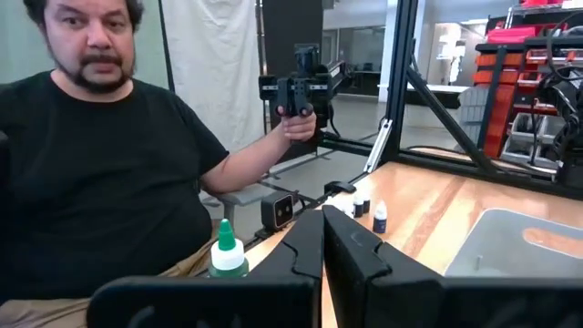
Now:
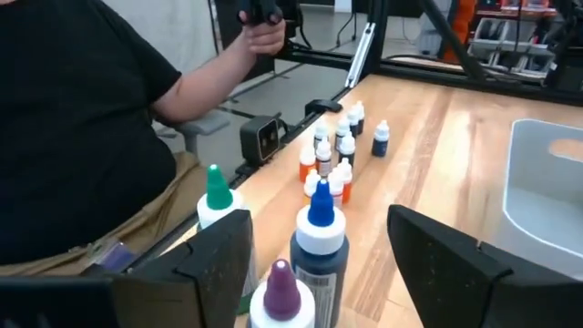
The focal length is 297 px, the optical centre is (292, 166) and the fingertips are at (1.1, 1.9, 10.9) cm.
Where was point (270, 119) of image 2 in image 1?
[286, 194]
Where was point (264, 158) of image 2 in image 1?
[279, 225]
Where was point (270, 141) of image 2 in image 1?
[285, 212]
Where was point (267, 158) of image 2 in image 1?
[281, 226]
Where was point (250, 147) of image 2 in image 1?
[267, 215]
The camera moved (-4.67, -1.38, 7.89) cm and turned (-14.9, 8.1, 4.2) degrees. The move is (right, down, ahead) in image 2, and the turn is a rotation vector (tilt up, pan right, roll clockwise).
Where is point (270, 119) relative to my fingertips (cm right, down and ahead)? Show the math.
Same point in image 1: (286, 194)
Lens distortion: small
Corrected for the turn = (286, 194) rotated by (14.9, -8.1, -4.2) degrees = (242, 118)
Disparity in x = 242 − 270 = -28 px
Pixels from centre = 242 − 292 = -50 px
Depth = (focal length × move right − pixels from centre × move ahead) / disparity = (297 × (-4.67) − (-50) × 7.89) / (-28) = (-1386.99 − (-394.5)) / (-28) = -992.49 / (-28) = 35.4 cm
Right of the camera = (x − centre x) × depth / focal length = (270 − 292) × 35.4 / 297 = -2.6 cm
Down from the camera = (y − centre y) × depth / focal length = (119 − 166) × 35.4 / 297 = -5.6 cm
From the fingertips = (right, down, depth) − fingertips = (-2.6, -5.6, 35.4) − (1.1, 1.9, 10.9) = (-3.7, -7.5, 24.5) cm
Between the fingers? no
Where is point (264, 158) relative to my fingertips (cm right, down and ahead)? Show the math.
Same point in image 1: (279, 225)
Lens distortion: small
Corrected for the turn = (279, 225) rotated by (14.9, -8.1, -4.2) degrees = (238, 150)
Disparity in x = 238 − 264 = -26 px
Pixels from centre = 238 − 292 = -54 px
Depth = (focal length × move right − pixels from centre × move ahead) / disparity = (297 × (-4.67) − (-54) × 7.89) / (-26) = (-1386.99 − (-426.06)) / (-26) = -960.93 / (-26) = 37.0 cm
Right of the camera = (x − centre x) × depth / focal length = (264 − 292) × 37.0 / 297 = -3.5 cm
Down from the camera = (y − centre y) × depth / focal length = (158 − 166) × 37.0 / 297 = -1.0 cm
From the fingertips = (right, down, depth) − fingertips = (-3.5, -1.0, 37.0) − (1.1, 1.9, 10.9) = (-4.6, -2.9, 26.1) cm
Between the fingers? no
